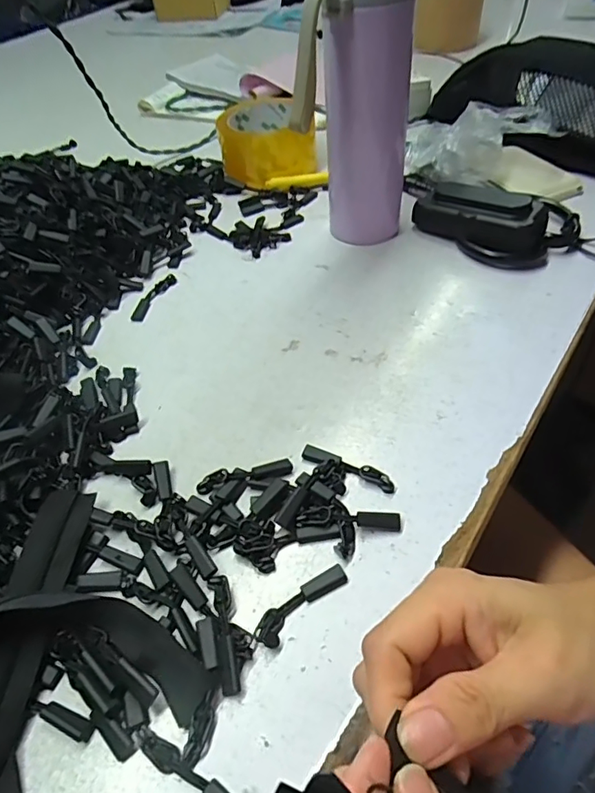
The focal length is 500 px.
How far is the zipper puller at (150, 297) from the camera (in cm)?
42.2
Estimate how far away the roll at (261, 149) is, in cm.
53.8
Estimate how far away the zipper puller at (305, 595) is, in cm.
24.9
